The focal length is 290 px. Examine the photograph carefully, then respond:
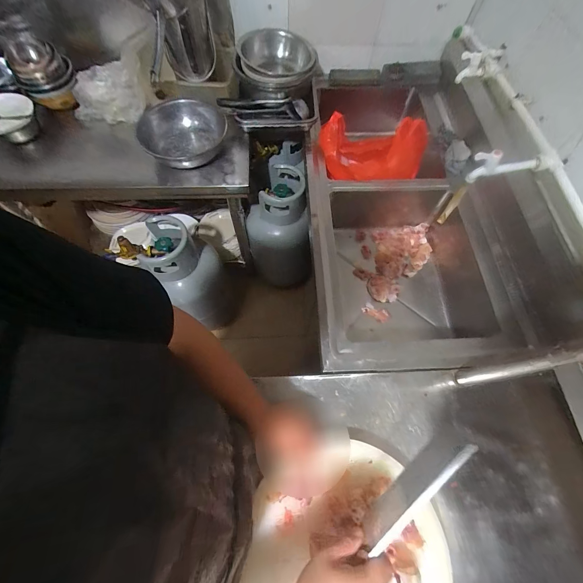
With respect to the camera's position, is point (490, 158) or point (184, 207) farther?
point (184, 207)

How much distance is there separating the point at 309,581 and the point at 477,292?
0.950 meters

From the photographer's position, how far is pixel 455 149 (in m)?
0.990

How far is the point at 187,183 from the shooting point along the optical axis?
1.001 m

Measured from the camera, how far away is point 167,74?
999mm

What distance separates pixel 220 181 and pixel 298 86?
1.515 ft

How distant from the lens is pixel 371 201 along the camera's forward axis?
43.06 inches

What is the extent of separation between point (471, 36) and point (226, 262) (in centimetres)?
134.2

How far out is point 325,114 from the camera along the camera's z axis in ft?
4.685

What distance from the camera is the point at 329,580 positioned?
0.328 metres

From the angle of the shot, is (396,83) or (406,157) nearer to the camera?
(406,157)

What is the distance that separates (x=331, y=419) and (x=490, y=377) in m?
0.344

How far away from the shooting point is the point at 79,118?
3.776 ft

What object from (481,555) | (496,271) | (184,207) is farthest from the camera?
(184,207)

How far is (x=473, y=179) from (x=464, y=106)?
1.458ft

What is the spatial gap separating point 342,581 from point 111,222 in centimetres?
182.7

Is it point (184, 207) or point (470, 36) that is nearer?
point (470, 36)

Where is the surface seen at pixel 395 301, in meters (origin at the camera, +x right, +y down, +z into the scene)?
(0.377, 0.037, 1.038)

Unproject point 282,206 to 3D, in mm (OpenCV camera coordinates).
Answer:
(-38, -344, 1160)

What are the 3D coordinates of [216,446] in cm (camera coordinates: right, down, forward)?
(-8.7, 18.0, 33.1)

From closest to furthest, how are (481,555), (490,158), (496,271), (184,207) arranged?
(481,555)
(490,158)
(496,271)
(184,207)

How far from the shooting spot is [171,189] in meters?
0.959

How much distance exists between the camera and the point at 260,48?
106.2 centimetres
